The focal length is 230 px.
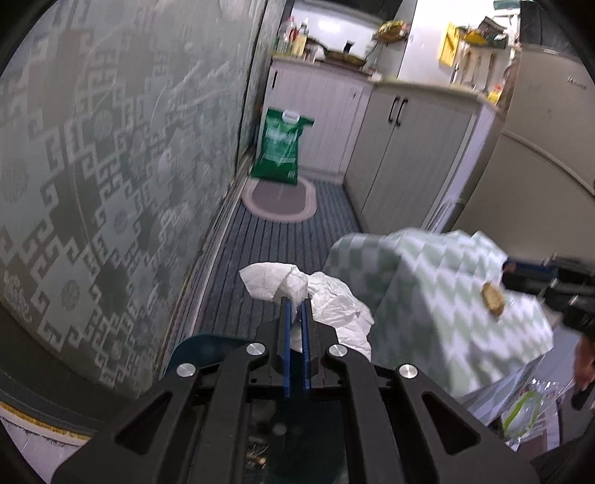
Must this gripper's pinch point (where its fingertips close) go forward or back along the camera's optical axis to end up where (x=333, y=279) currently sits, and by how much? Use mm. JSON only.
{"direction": "forward", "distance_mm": 27}

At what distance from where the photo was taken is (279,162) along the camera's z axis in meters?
1.214

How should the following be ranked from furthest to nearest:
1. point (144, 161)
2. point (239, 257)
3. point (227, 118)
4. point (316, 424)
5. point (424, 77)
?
point (424, 77)
point (239, 257)
point (227, 118)
point (316, 424)
point (144, 161)

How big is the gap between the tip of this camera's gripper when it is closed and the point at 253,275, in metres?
0.040

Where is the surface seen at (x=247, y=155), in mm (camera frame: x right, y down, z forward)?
(-276, -533, 1241)

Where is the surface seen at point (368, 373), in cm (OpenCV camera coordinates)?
(2.5, 4.2, 6.6)

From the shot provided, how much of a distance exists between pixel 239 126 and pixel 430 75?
47.28 inches

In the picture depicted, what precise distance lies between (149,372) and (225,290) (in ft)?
1.289

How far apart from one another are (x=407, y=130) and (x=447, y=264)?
0.701 m

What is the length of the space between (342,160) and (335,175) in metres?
0.117

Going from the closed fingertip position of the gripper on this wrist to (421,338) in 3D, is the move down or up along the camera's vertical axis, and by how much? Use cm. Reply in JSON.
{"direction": "down", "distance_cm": 4.6}

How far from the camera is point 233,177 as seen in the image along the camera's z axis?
906 millimetres

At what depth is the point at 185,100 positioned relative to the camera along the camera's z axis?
0.293m

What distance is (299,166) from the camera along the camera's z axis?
1.383m

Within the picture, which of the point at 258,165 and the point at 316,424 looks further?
the point at 258,165

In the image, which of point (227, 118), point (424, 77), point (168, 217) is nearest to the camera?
point (168, 217)

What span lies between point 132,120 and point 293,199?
39.85 inches

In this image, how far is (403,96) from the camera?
71.8 cm

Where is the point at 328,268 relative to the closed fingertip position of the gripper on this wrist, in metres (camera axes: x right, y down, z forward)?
(0.055, 0.001, 0.237)

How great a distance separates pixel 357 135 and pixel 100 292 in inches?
55.44

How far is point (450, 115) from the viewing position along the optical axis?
1.519 feet

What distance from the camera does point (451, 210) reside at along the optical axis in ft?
1.794

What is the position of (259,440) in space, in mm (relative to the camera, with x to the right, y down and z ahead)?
(-77, 416, 358)

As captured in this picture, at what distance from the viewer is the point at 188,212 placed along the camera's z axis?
45.5cm

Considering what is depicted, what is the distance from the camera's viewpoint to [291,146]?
119.3 cm

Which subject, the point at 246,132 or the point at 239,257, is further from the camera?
the point at 246,132

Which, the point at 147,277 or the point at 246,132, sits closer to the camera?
the point at 147,277
